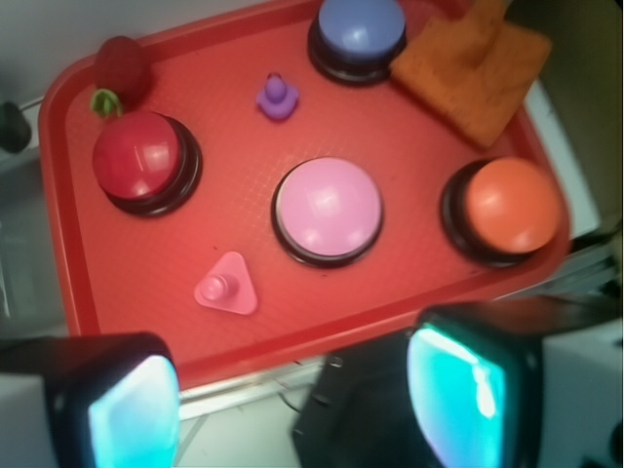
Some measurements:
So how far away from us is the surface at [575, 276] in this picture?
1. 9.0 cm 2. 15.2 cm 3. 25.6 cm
3
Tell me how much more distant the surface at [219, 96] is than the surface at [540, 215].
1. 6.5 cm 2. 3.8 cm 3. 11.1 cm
1
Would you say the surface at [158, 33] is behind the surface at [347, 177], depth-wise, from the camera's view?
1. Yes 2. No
1
